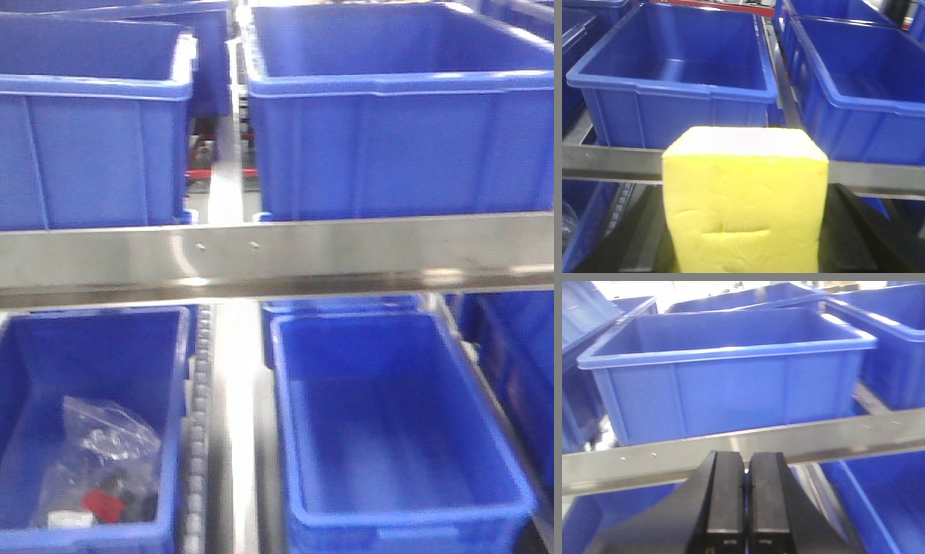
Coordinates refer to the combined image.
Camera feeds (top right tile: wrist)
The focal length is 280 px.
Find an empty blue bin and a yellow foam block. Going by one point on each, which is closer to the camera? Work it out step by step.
Empty blue bin: pixel (675, 73), depth ~ 81.7 cm
Yellow foam block: pixel (744, 199), depth ~ 8.3 cm
Depths: 8.3 < 81.7
Answer: yellow foam block
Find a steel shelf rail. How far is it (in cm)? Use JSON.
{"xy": [607, 162], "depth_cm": 59.8}
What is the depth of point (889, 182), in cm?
64.8
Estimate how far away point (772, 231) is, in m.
0.086
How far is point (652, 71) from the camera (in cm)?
87.9
